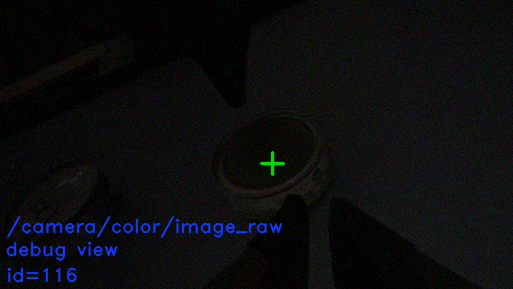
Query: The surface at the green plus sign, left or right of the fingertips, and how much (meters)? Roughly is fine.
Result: 0.02 metres to the left
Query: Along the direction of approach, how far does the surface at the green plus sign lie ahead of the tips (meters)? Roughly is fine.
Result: approx. 0.14 metres
